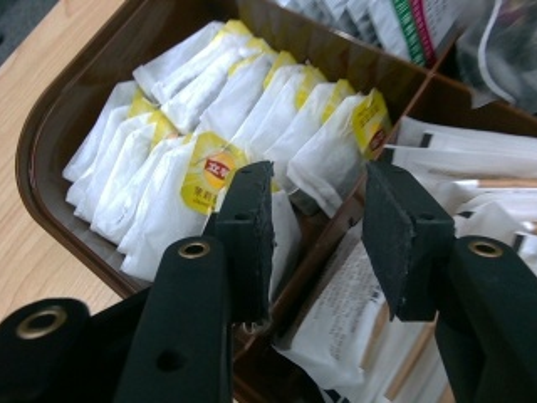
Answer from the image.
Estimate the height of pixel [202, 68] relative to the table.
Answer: 33 mm.
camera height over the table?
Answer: 172 mm.
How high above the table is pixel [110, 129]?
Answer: 41 mm.
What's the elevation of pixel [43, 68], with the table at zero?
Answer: 0 mm.
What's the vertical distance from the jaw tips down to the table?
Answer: 72 mm.
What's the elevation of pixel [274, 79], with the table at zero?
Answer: 35 mm.
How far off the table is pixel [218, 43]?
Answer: 33 mm.
